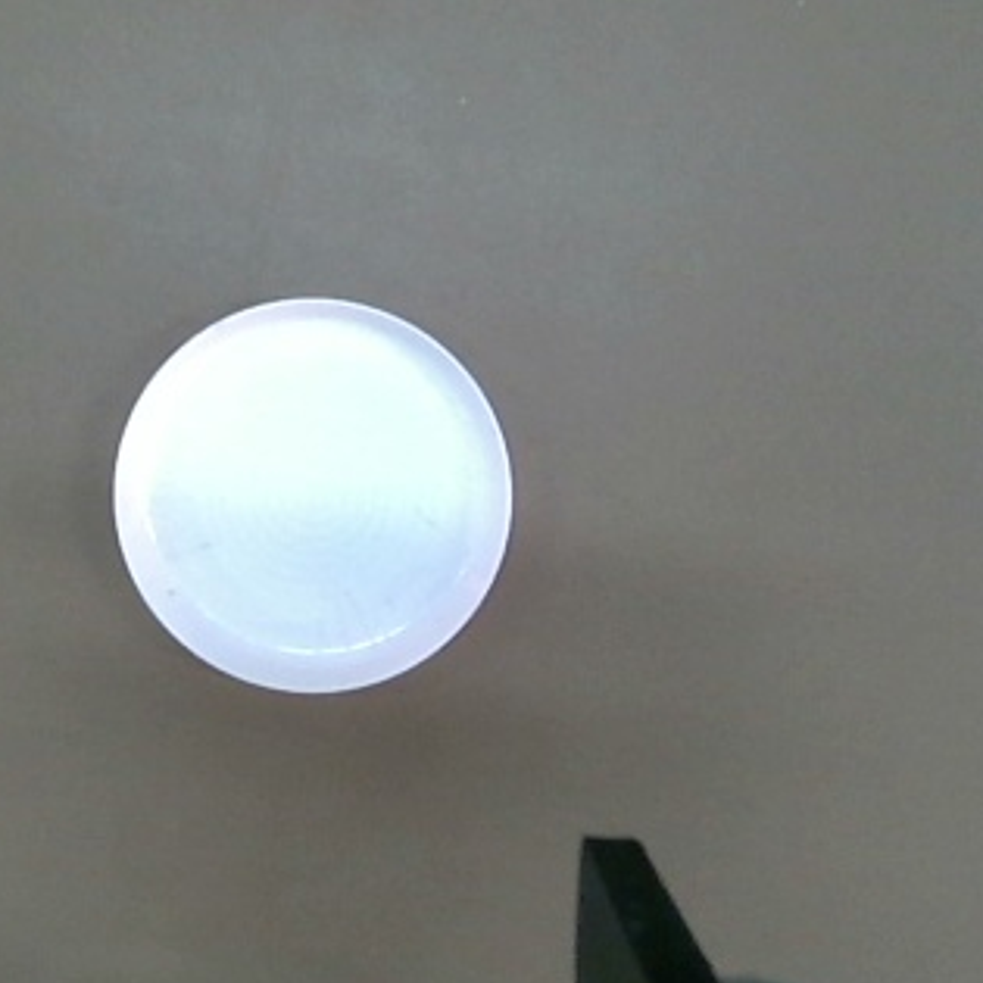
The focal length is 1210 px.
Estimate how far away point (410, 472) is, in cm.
57.5
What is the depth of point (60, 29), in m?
0.574
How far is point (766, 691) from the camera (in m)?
0.581
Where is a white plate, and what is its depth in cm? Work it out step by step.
Location: (310, 482)
Edges: (117, 496), (510, 496)
Span in pixels = 510 − 117 = 393 px
Real span ≈ 18.6 cm
Depth = focal length × real span ÷ span in pixels = 1210 × 18.6 ÷ 393 = 57.3 cm
